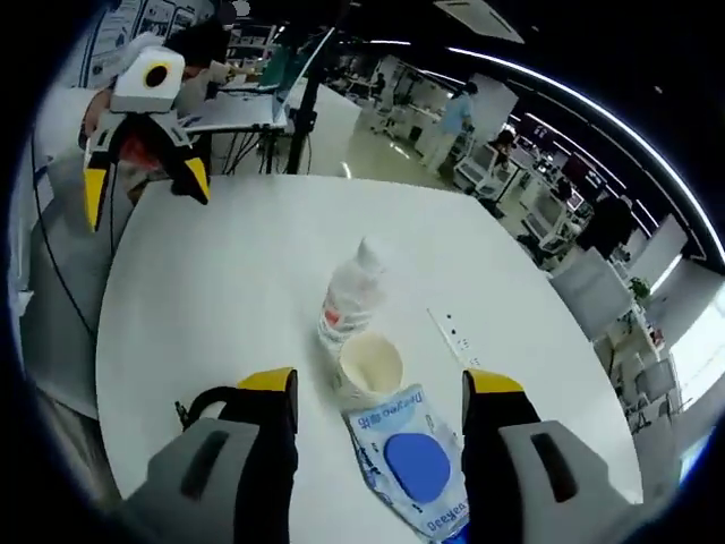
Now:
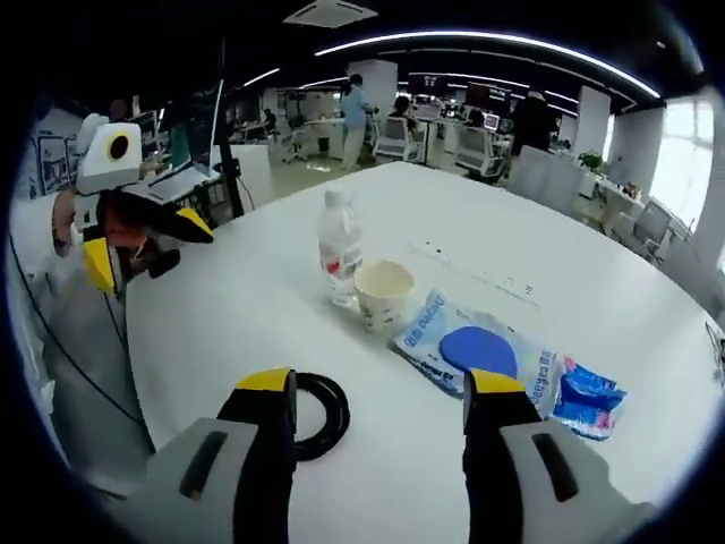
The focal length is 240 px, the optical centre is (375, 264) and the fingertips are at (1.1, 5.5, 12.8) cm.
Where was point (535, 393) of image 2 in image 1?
[437, 522]
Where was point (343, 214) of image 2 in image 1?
[369, 279]
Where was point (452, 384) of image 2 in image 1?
[375, 480]
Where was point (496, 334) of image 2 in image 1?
[446, 456]
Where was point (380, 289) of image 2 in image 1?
[361, 369]
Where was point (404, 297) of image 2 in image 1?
[380, 395]
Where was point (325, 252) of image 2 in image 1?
[331, 301]
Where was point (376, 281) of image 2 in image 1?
[363, 358]
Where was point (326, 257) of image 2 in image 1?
[330, 305]
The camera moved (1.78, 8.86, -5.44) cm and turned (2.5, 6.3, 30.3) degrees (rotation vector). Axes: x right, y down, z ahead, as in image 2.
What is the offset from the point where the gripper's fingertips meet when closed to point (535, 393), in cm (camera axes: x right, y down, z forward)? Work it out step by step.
Match in image 1: (437, 522)
Lens distortion: too large to triangulate
Depth by eye ≈ 20.8 cm
Right of the camera ≈ 19.2 cm
Down from the camera ≈ 15.5 cm
From the fingertips = (right, down, depth) - fingertips = (19.2, 15.5, 20.8) - (1.1, 5.5, 12.8) = (18.1, 10.0, 8.0) cm
If I closed now, would that point be between the fingertips? no
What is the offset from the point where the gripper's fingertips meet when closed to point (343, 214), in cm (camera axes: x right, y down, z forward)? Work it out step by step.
Match in image 1: (369, 279)
Lens distortion: small
Without the rotation = (369, 279) rotated by (-2.5, -6.3, -30.3) degrees = (355, 297)
Shift in y = 297 - 214 = 83 px
Pixels from centre = 297 - 264 = 33 px
Depth = (focal length * move down - pixels from centre * move ahead) / shift = (240 * 8.86 - 33 * (-5.44)) / 83 = (2126.4 - (-179.52)) / 83 = 2305.92 / 83 = 27.8 cm
Right of the camera = (x - centre x) * depth / focal length = (343 - 375) * 27.8 / 240 = -3.7 cm
Down from the camera = (y - centre y) * depth / focal length = (214 - 264) * 27.8 / 240 = -5.8 cm
From the fingertips = (right, down, depth) - fingertips = (-3.7, -5.8, 27.8) - (1.1, 5.5, 12.8) = (-4.8, -11.3, 15.0) cm
If I closed now, would that point be between the fingertips? no
